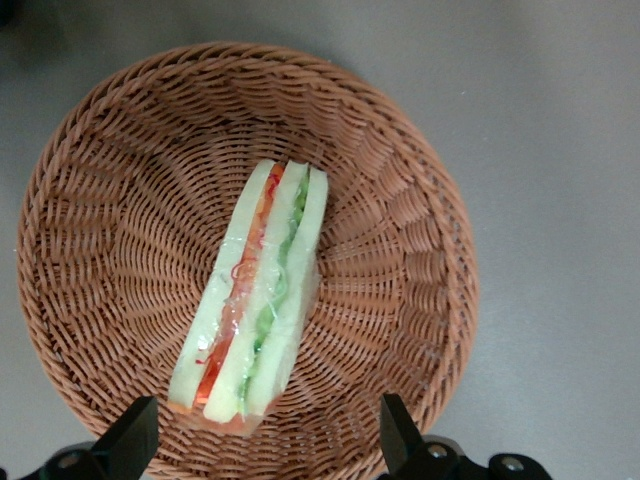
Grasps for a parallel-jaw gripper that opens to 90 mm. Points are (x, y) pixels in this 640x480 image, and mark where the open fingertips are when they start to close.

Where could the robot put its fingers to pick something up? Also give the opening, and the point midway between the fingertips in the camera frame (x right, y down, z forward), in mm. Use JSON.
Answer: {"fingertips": [[168, 328], [318, 348]], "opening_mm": 76, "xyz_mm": [-39, 45, 188]}

